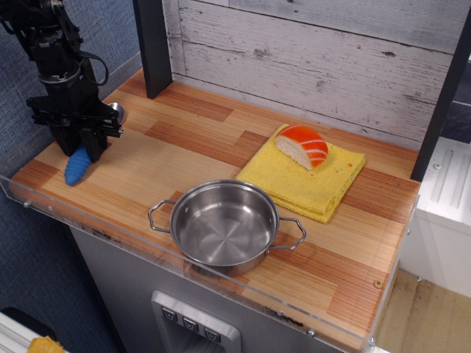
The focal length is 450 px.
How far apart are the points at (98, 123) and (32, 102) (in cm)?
7.3
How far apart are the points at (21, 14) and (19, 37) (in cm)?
4.7
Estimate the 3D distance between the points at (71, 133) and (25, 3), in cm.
18.5
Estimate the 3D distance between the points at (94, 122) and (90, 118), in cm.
0.7
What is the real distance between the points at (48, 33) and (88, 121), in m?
0.09
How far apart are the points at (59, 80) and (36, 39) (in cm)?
4.0
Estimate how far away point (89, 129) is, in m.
0.46
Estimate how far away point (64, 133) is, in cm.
48.0
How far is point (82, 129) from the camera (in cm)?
46.4
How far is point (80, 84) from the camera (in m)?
0.45
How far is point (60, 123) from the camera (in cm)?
47.2
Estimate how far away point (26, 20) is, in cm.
36.5
